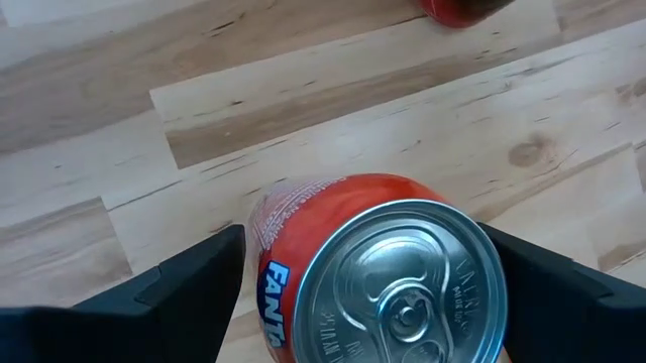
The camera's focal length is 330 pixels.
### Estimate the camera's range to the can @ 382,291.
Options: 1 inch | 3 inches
3 inches

